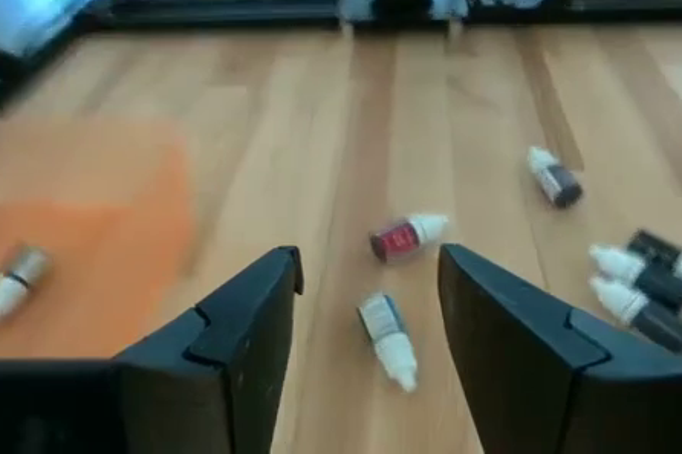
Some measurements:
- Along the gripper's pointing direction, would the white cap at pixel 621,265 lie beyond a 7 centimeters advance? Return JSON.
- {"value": true}
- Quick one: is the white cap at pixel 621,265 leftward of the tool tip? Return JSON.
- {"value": false}
